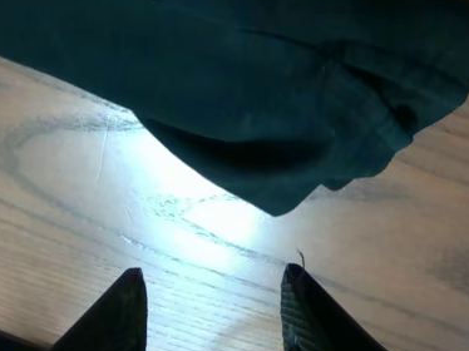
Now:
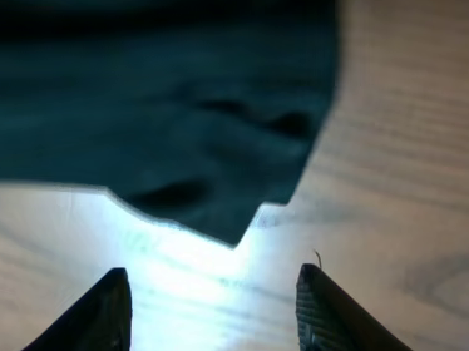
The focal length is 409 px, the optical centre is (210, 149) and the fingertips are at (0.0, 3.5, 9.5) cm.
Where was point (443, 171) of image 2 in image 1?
out of view
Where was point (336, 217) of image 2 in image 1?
[377, 194]
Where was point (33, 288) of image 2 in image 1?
[58, 247]
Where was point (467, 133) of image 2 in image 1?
out of view
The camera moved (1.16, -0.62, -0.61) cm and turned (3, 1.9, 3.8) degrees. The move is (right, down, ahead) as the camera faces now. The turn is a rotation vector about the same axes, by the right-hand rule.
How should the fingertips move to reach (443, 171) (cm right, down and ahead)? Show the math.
Same point in image 1: out of view, so can't triangulate
Depth ≈ 17.4 cm
Right of the camera = (x − centre x) × depth ÷ focal length = (443 − 210) × 17.4 ÷ 409 = 9.9 cm
Down from the camera = (y − centre y) × depth ÷ focal length = (171 − 149) × 17.4 ÷ 409 = 0.9 cm
Offset = (right, down, depth) − fingertips = (9.9, 0.9, 17.4) − (0.0, 3.5, 9.5) = (9.9, -2.6, 7.9) cm
If I closed now, would that point be between the fingertips? no
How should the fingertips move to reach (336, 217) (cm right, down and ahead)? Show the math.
Same point in image 1: (377, 194)
Lens distortion: small
Corrected for the turn = (377, 194) rotated by (-3, -1.9, -3.8) degrees = (366, 204)
Disparity in x = 366 − 336 = 30 px
Pixels from centre = 366 − 210 = 156 px
Depth = (focal length × move right − pixels from centre × move ahead) ÷ disparity = (409 × 1.16 − 156 × (-0.61)) ÷ 30 = (474.44 − (-95.16)) ÷ 30 = 569.6 ÷ 30 = 19.0 cm
Right of the camera = (x − centre x) × depth ÷ focal length = (336 − 210) × 19.0 ÷ 409 = 5.9 cm
Down from the camera = (y − centre y) × depth ÷ focal length = (217 − 149) × 19.0 ÷ 409 = 3.2 cm
Offset = (right, down, depth) − fingertips = (5.9, 3.2, 19.0) − (0.0, 3.5, 9.5) = (5.9, -0.3, 9.5) cm
If I closed now, would that point be between the fingertips? no
